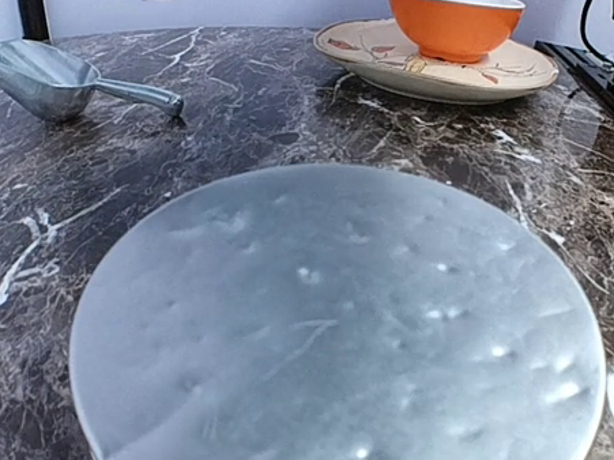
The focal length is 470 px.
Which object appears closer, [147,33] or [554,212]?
[554,212]

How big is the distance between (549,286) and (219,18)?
0.615 m

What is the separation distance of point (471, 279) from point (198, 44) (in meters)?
0.446

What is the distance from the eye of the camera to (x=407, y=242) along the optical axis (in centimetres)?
7.9

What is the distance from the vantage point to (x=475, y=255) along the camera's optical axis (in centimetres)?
7.6

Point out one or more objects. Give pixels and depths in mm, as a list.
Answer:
- tin (335,374): 58 mm
- scoop (49,75): 280 mm

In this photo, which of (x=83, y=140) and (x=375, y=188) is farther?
(x=83, y=140)

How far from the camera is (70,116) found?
0.289 metres

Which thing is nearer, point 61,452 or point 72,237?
point 61,452

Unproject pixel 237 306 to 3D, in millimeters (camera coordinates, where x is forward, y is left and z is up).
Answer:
(67, 10, -11)

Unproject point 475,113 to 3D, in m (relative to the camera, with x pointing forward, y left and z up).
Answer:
(0.299, -0.115, 0.081)

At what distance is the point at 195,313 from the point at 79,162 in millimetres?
220

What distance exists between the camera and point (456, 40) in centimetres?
33.3

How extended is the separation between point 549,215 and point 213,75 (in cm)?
27.3

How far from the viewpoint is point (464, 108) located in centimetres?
30.7

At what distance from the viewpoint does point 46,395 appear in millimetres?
126

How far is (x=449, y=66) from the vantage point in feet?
1.143

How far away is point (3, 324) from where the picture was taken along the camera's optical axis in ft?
0.486
